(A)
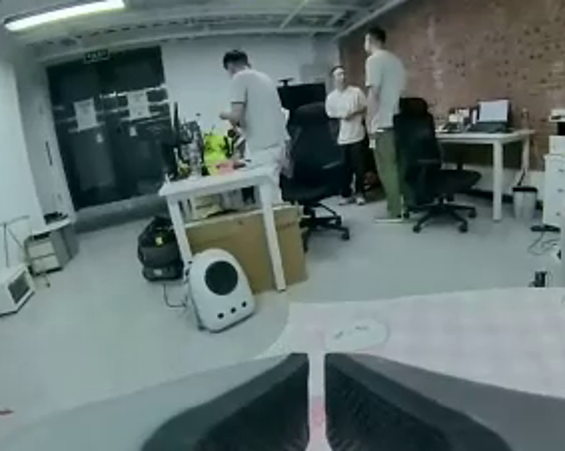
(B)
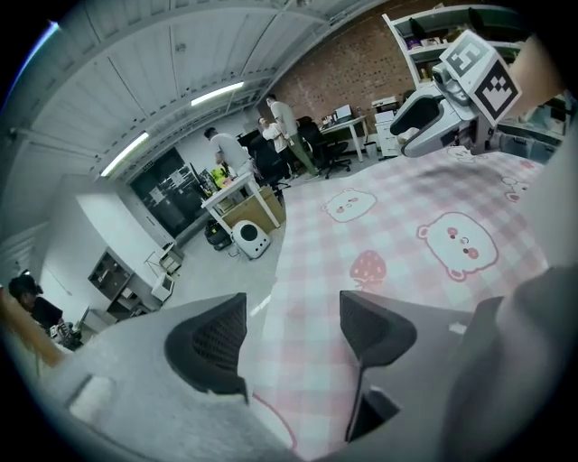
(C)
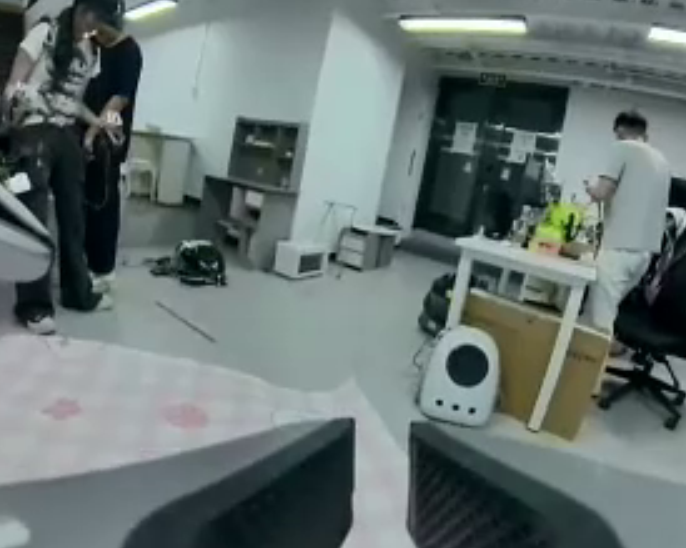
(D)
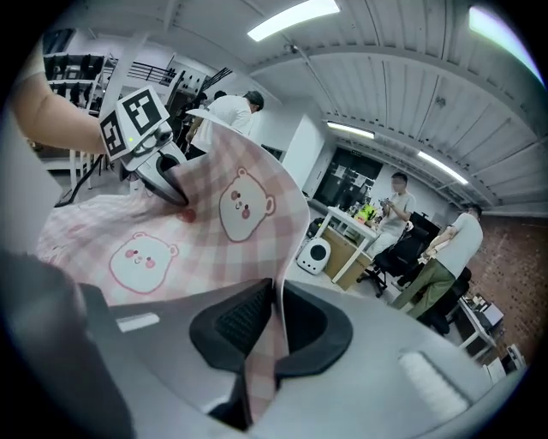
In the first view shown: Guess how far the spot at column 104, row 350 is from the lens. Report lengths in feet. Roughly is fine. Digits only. 5
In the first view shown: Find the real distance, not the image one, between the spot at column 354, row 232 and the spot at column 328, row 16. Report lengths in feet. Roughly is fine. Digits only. 12
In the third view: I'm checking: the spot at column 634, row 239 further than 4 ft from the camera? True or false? true
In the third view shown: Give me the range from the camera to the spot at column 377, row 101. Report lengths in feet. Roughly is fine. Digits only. 12
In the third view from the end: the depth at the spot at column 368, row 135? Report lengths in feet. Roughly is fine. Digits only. 7
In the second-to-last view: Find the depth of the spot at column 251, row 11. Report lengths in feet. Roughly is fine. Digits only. 11
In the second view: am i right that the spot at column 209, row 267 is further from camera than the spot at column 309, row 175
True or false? false
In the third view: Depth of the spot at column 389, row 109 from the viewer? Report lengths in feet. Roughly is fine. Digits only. 13
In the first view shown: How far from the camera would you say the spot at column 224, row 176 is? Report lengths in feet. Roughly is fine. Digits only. 5
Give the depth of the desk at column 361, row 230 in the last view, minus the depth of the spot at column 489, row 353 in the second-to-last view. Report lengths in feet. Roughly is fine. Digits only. -1
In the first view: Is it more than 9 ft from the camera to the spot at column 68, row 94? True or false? true
